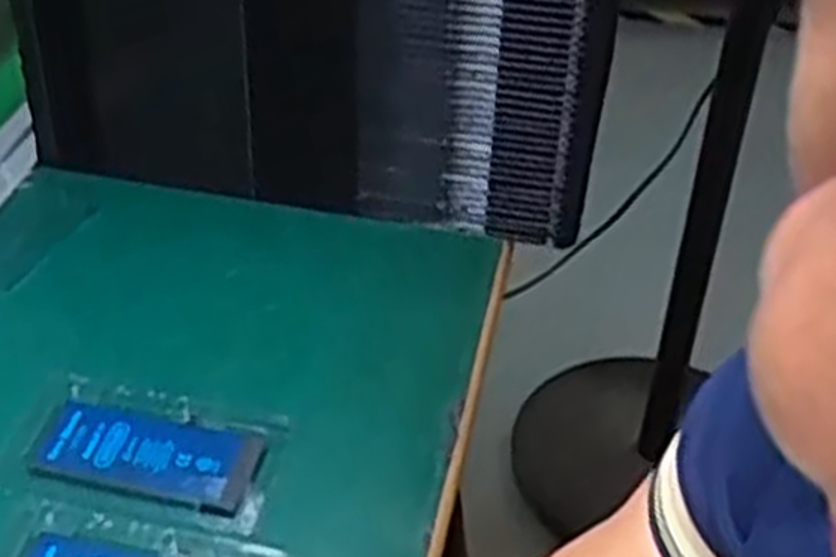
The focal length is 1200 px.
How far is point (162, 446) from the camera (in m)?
0.551
